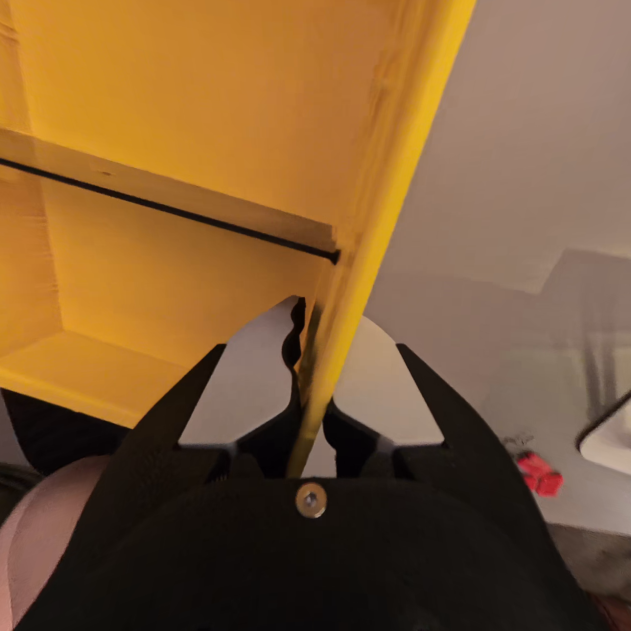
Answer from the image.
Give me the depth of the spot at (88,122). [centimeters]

That's 14.6 cm.

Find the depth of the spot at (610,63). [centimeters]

It's about 13.8 cm away.

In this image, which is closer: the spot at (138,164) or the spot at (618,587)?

The spot at (138,164).

